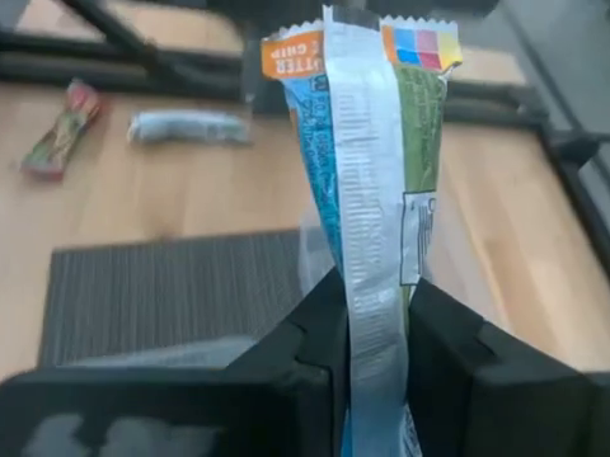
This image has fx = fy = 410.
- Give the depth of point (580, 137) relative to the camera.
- Approximately 53.8 cm.
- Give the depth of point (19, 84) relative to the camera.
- Approximately 48.8 cm.
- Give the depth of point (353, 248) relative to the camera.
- Approximately 8.2 cm.
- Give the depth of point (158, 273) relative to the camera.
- Approximately 38.1 cm.
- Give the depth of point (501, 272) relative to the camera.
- Approximately 43.9 cm.
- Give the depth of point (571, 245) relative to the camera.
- Approximately 47.7 cm.
